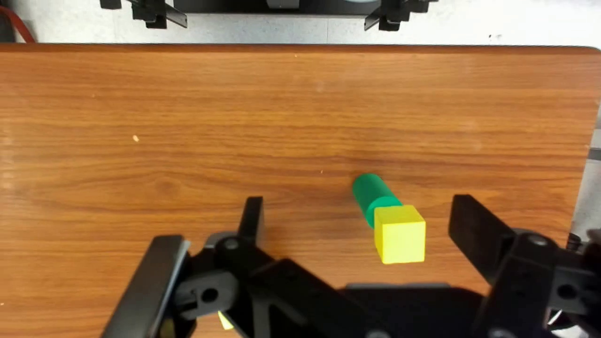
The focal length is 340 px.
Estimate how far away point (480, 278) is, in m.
0.35
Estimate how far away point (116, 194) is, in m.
0.32
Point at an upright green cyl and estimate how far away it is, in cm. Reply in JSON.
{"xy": [374, 194], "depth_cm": 27.2}
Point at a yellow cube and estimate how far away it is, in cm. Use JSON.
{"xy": [402, 238], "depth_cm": 23.8}
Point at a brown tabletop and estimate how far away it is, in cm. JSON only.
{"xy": [263, 117], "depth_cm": 30.4}
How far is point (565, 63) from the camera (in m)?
0.29
